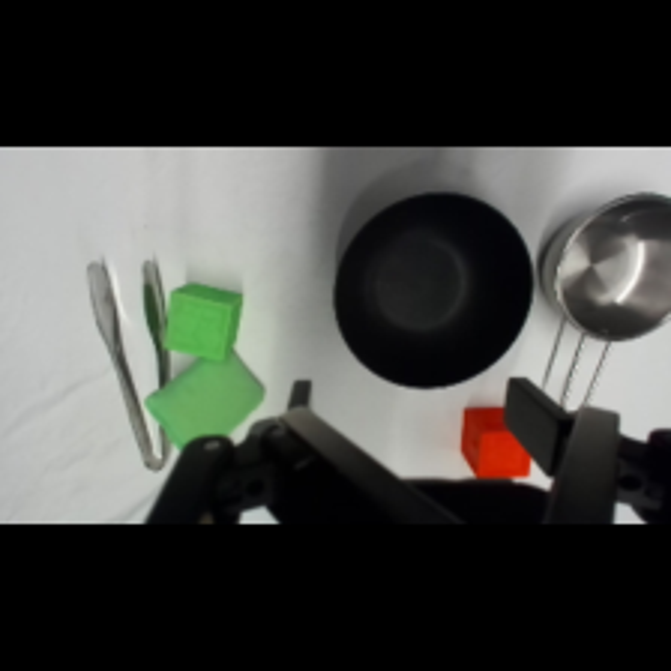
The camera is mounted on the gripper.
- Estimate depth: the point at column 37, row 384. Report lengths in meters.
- Around 0.403 m.
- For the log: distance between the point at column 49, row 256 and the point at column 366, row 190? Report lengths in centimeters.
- Around 32.7 cm.
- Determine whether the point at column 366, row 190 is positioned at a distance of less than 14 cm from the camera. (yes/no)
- No.
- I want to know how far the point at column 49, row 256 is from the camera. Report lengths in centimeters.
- Around 36.6 cm.
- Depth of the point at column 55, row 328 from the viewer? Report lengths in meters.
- Around 0.386 m.
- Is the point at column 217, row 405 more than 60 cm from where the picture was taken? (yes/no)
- No.
